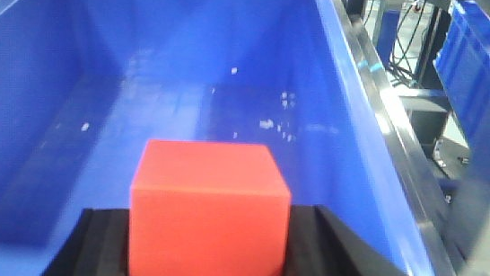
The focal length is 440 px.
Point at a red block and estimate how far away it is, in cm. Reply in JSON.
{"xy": [209, 231], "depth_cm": 9.6}
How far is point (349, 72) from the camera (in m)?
0.361
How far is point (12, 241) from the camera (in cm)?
42.3
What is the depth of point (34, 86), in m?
0.521
